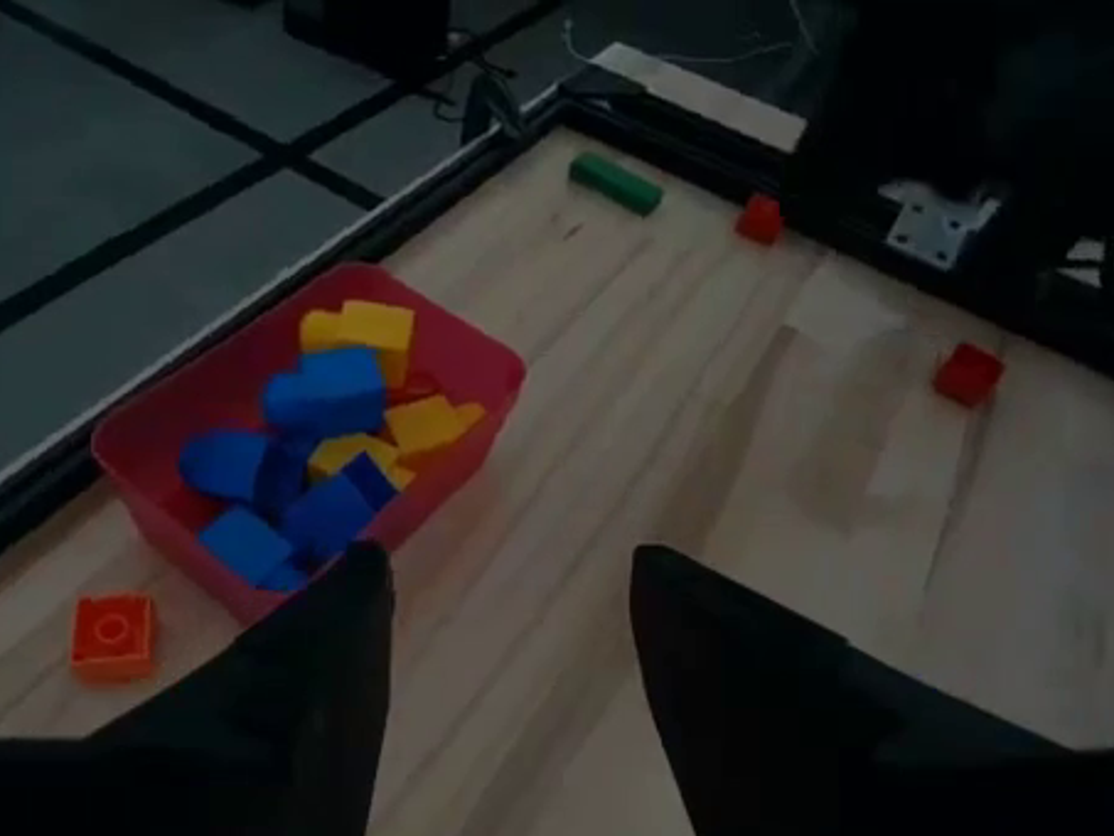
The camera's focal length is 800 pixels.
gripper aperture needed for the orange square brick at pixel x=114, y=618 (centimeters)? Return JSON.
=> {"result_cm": 3.1}
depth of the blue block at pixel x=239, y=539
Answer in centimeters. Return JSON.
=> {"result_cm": 36.5}
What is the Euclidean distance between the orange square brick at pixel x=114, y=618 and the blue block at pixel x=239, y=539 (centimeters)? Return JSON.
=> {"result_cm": 6.2}
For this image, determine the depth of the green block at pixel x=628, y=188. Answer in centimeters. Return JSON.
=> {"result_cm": 62.5}
